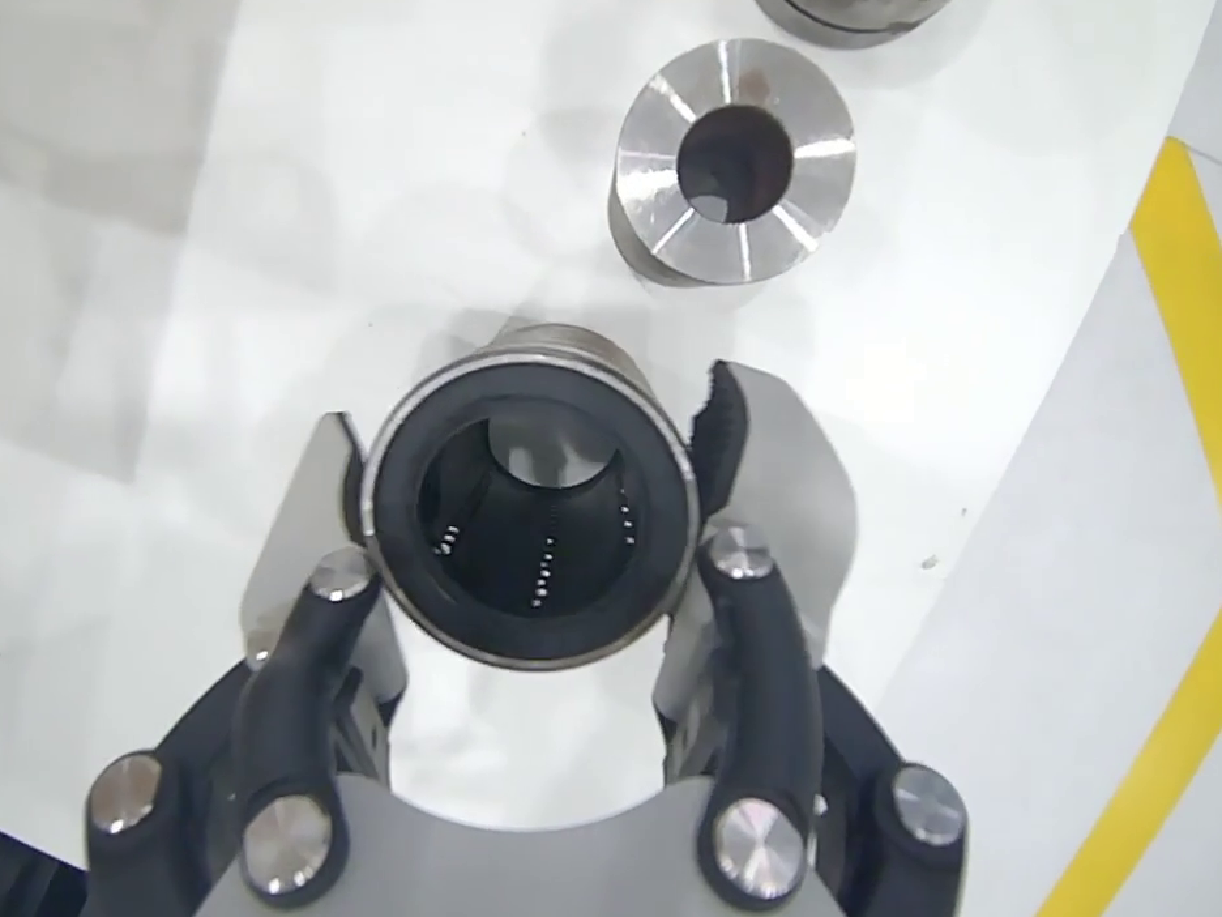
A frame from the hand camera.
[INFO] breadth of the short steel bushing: 3.8 cm
